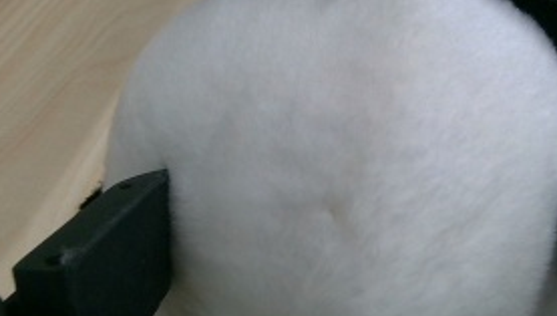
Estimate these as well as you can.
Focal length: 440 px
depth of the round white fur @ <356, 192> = 3in
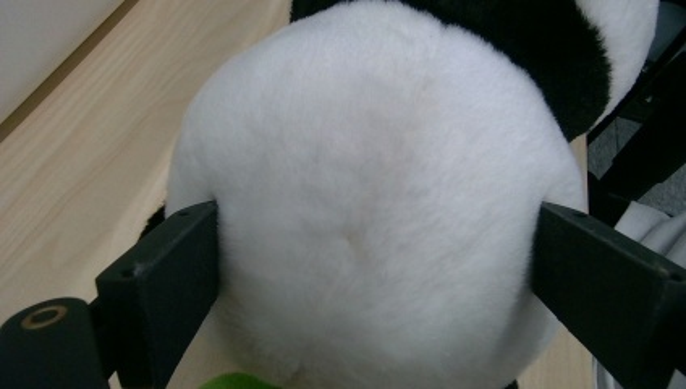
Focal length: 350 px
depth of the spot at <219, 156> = 3in
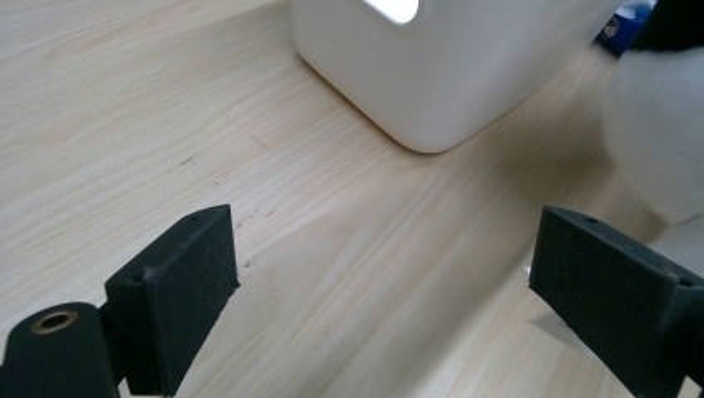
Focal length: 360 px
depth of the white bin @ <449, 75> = 8in
